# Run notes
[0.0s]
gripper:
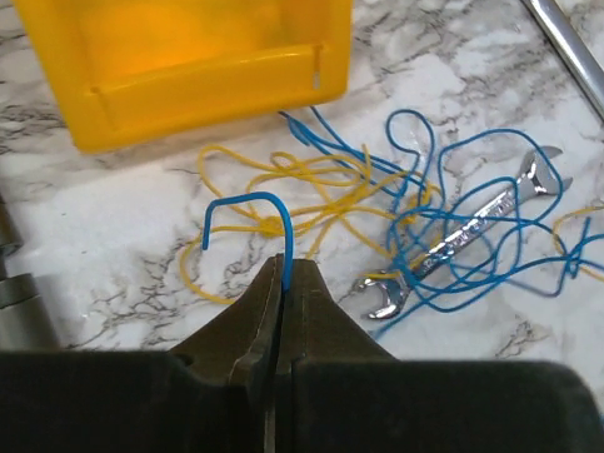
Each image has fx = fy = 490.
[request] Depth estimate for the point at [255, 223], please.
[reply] about 9.3 inches
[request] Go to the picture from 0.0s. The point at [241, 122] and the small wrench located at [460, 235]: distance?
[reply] about 5.0 inches
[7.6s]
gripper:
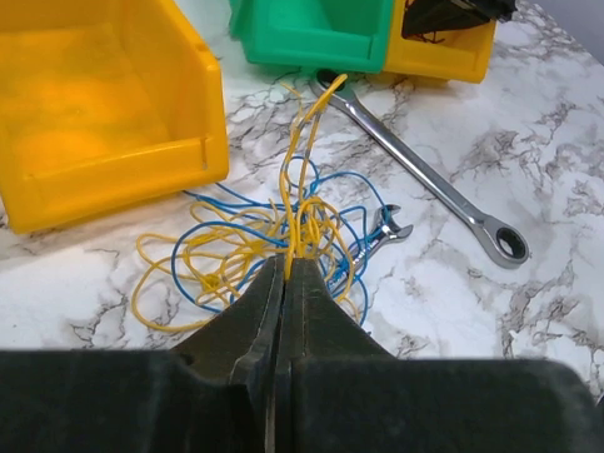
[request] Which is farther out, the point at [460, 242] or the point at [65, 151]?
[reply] the point at [460, 242]
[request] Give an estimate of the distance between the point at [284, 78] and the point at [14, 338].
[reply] about 10.9 inches
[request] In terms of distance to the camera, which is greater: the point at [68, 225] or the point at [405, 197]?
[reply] the point at [405, 197]
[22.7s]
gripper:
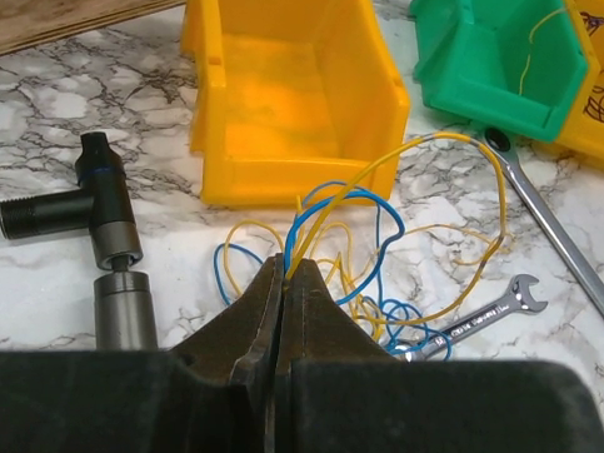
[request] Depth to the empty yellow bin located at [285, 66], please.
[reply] about 15.0 inches
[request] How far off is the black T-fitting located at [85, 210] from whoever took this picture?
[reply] about 10.1 inches
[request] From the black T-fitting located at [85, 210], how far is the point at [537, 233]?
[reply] about 13.0 inches
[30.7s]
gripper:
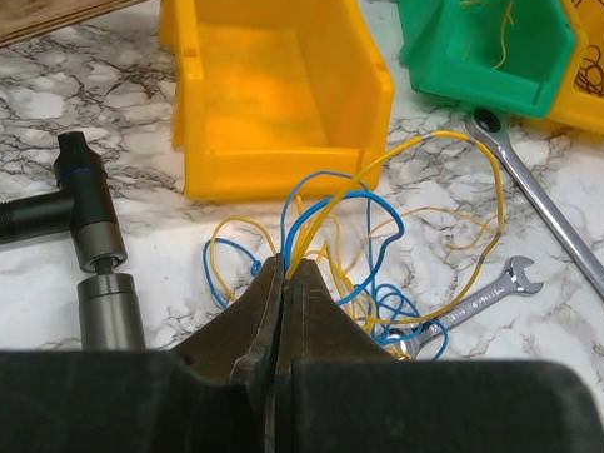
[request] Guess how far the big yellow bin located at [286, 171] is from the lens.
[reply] about 11.2 inches
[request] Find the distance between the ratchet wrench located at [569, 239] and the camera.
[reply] about 14.7 inches
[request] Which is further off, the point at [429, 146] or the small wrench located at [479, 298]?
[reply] the point at [429, 146]
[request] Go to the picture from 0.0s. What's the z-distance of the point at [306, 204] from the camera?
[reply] about 9.5 inches
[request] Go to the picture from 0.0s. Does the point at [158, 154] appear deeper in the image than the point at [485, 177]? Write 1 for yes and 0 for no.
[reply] 0
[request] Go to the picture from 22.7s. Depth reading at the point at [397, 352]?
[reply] about 11.6 inches
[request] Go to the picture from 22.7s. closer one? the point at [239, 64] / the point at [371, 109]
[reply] the point at [371, 109]
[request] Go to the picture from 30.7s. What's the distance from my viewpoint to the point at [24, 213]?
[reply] about 9.6 inches
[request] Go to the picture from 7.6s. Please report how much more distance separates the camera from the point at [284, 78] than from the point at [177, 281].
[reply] about 5.0 inches
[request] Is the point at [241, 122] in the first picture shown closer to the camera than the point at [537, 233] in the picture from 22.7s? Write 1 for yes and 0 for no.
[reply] 1
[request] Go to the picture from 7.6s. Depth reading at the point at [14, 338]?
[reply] about 9.4 inches
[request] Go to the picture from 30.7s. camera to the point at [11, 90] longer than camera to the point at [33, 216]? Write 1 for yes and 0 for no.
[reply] 1
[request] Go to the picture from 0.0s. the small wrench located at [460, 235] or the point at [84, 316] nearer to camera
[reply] the point at [84, 316]
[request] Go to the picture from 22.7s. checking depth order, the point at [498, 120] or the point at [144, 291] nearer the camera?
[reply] the point at [144, 291]
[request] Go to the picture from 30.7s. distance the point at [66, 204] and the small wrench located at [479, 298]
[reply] about 10.1 inches
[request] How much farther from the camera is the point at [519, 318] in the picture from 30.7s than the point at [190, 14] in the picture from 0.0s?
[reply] 3.5 inches
